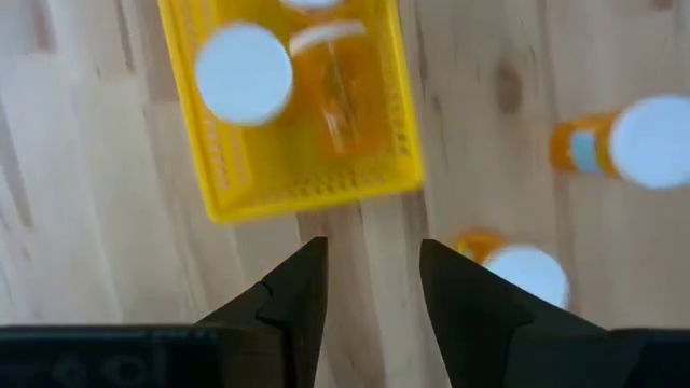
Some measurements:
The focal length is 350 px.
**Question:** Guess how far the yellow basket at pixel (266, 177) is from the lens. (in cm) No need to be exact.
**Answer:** 23

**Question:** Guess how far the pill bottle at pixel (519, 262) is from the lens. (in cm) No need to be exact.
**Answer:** 18

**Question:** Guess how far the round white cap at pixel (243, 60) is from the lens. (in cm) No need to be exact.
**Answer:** 16

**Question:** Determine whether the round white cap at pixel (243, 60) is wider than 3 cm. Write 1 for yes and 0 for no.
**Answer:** 1

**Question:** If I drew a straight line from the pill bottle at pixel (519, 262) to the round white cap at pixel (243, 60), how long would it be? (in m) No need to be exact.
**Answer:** 0.17

